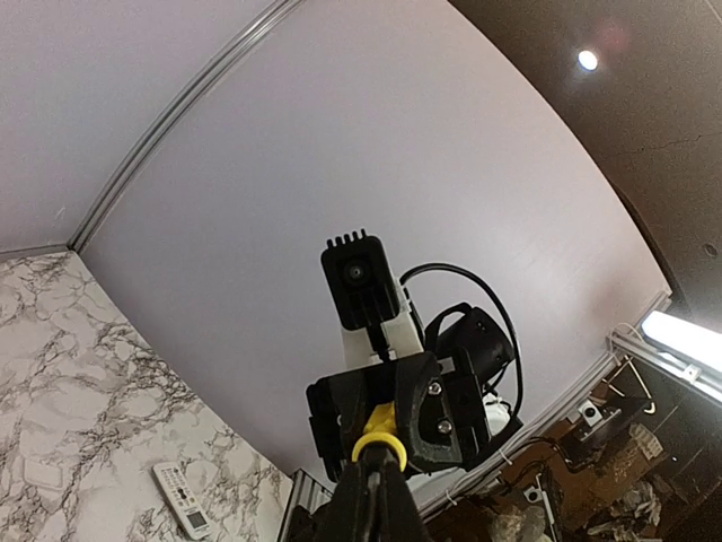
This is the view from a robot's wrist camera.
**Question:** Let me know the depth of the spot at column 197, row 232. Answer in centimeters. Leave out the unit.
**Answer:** 70.9

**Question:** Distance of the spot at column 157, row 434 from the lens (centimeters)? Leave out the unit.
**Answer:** 54.3

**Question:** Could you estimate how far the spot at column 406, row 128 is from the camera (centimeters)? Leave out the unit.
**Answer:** 68.1

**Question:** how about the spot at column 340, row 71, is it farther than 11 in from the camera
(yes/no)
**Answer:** yes

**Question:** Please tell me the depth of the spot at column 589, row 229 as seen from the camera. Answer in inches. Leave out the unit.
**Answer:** 27.6

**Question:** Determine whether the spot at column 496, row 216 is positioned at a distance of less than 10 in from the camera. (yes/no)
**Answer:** no

